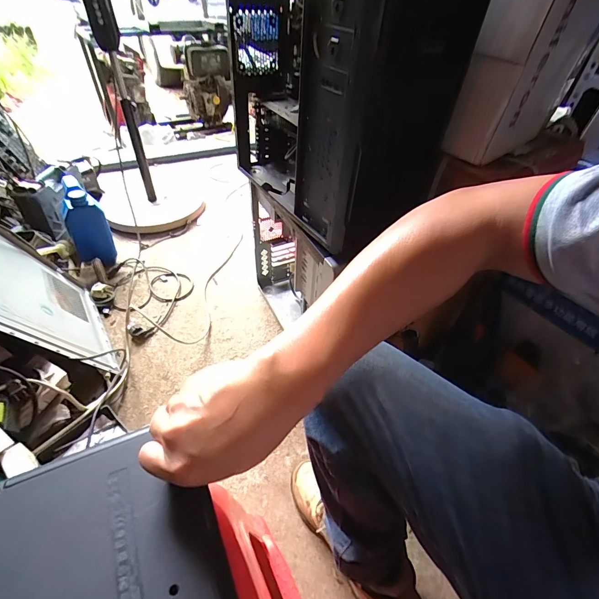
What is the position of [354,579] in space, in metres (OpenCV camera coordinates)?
(0.083, 0.423, 0.515)

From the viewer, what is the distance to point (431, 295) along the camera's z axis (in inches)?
11.48

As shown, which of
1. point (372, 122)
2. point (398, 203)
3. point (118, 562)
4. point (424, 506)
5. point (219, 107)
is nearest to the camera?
point (118, 562)

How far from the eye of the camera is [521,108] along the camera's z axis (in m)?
0.48

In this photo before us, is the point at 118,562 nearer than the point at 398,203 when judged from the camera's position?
Yes

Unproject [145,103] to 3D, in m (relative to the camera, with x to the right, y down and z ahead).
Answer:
(-0.607, -0.772, 1.352)

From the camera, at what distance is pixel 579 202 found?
22.3 cm

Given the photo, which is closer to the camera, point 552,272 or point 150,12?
point 552,272

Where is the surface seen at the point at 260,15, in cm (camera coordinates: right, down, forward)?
(-6.2, -44.8, 54.1)

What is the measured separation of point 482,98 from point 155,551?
61.5 cm

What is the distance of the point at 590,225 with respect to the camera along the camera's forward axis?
214mm

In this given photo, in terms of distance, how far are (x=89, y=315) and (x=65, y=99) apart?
1545 millimetres

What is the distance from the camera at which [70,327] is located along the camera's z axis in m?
0.78

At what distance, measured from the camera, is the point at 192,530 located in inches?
10.39

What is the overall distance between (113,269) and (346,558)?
0.98 meters

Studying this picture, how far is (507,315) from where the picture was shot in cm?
86.1

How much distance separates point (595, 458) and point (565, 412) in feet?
0.33

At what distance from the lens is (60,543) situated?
24.6 centimetres

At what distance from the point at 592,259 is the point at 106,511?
1.271ft

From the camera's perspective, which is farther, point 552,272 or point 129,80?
point 129,80

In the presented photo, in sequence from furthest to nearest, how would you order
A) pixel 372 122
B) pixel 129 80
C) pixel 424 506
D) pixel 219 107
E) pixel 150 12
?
pixel 219 107 → pixel 129 80 → pixel 150 12 → pixel 372 122 → pixel 424 506

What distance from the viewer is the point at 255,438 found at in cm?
24.3

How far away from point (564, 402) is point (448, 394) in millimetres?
495
